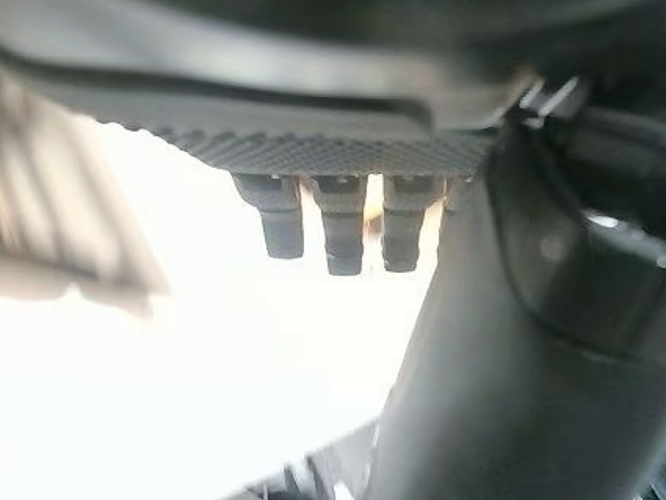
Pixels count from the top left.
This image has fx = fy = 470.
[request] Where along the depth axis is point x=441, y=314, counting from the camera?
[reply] Point x=441, y=314 sits about 6 centimeters away.
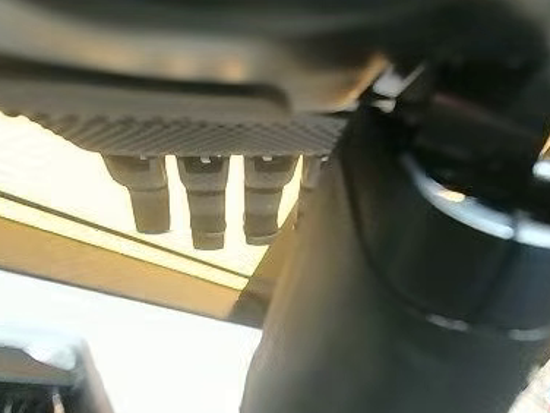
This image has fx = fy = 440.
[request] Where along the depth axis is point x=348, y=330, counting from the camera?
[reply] Point x=348, y=330 sits about 5 centimeters away.
